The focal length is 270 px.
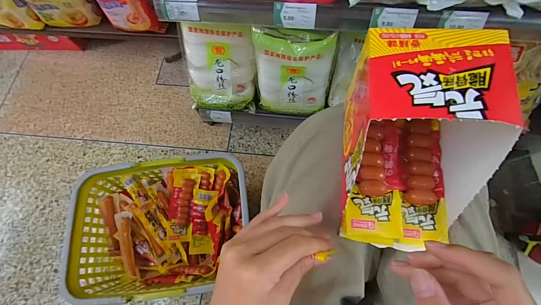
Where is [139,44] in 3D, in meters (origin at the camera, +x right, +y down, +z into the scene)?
(-0.488, -0.403, 1.029)

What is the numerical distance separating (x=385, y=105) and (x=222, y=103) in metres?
0.549

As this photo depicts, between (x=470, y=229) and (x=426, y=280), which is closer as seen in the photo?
(x=426, y=280)

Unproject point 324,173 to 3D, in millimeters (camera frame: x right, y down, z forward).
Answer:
(69, 27, 345)

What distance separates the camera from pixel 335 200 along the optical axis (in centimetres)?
32.9

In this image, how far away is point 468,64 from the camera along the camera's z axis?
0.693 ft

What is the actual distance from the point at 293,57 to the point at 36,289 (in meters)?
0.939

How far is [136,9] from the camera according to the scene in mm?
758

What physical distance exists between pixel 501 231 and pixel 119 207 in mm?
1107

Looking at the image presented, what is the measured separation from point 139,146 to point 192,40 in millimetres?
452

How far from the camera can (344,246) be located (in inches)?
12.65

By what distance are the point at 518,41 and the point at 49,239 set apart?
4.226ft

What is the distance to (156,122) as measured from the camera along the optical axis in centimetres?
93.2

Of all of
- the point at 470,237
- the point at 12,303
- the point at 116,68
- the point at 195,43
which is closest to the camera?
the point at 470,237

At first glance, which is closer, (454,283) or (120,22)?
(454,283)

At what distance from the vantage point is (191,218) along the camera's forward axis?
67.7cm

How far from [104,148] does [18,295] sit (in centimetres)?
46.6

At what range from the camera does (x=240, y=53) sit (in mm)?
624

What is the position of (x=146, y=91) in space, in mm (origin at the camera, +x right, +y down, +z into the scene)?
(-439, -214, 976)

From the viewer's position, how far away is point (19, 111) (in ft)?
3.146

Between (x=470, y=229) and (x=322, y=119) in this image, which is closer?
(x=470, y=229)

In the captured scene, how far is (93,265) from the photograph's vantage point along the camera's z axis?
64.9cm

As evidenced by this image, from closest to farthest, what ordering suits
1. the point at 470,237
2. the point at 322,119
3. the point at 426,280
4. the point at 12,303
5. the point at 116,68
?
the point at 426,280
the point at 470,237
the point at 322,119
the point at 12,303
the point at 116,68
